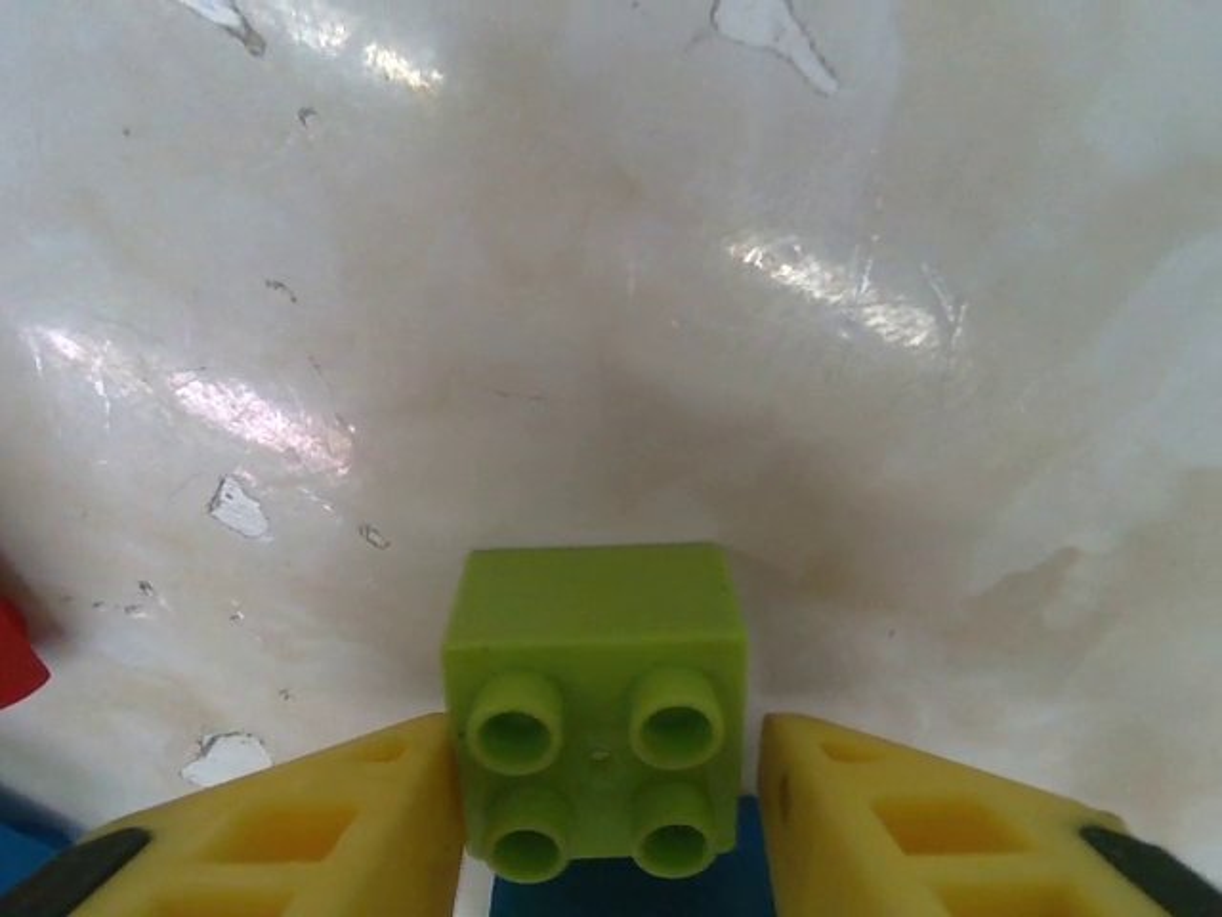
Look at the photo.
true width of the lime green lego (meters) = 0.033
the lime green lego depth estimate (meters) = 0.080
